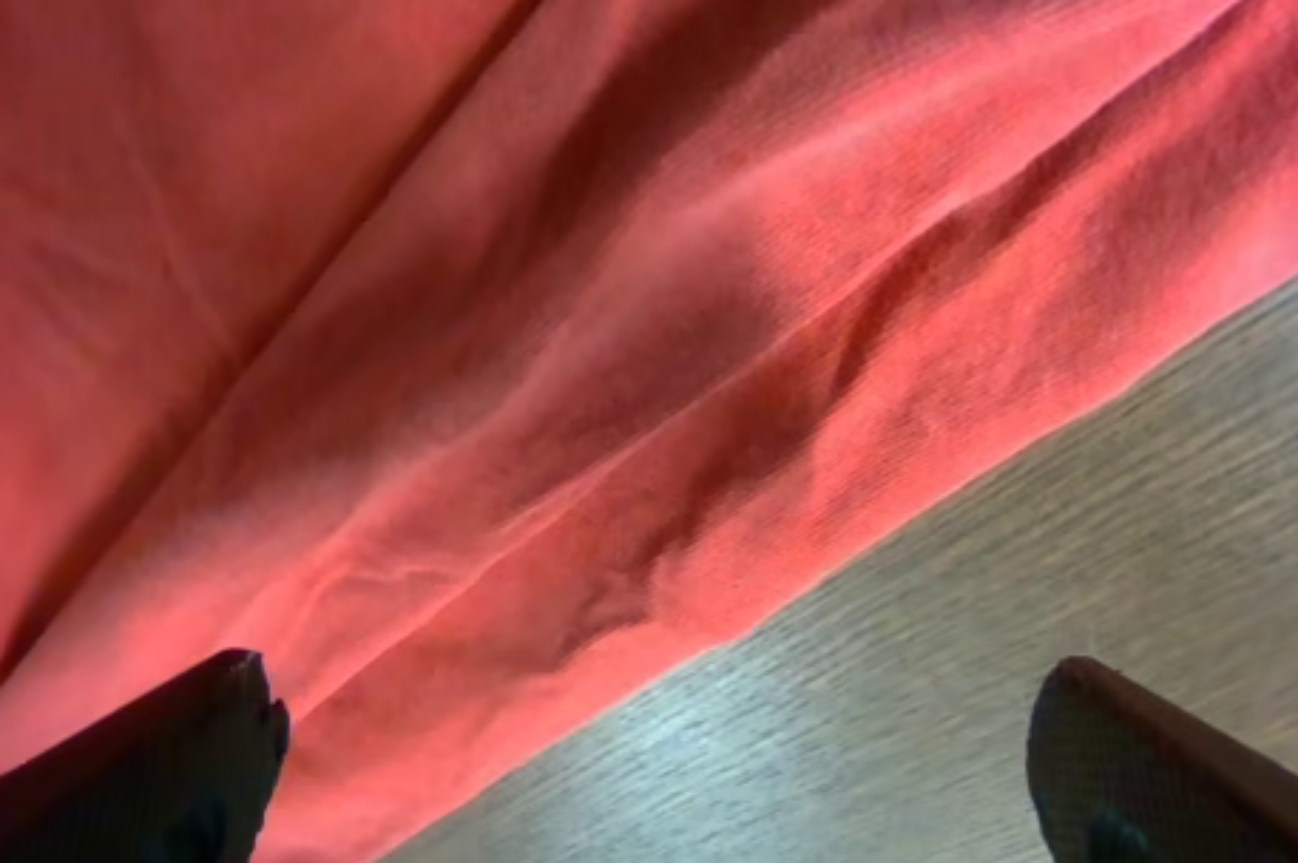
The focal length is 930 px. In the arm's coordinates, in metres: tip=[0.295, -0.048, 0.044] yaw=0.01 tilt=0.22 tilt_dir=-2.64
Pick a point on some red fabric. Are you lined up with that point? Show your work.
Red fabric: pixel (438, 239)
Where the gripper would land: (716, 446)
Gap right in the image ≈ -0.038 m
Gap up in the image ≈ 0.029 m
Image right, in the arm's axes = (cos(yaw), sin(yaw)) = (cos(0.01), sin(0.01)) = (1.000, 0.010)
Image up, in the arm's axes = (-sin(yaw), cos(yaw)) = (-0.010, 1.000)
Move = gap right × image right + gap up × image up = -0.038 × (1.000, 0.010) + 0.029 × (-0.010, 1.000) = (-0.038, 0.029) m
Goal = tip + move = (0.295, -0.048) + (-0.038, 0.029) = (0.257, -0.019) m
Length of the move = √((-0.038)² + 0.029²) = 0.048 m
Lined up (within 0.02 m)? 0.048 ≥ 0.02, so no
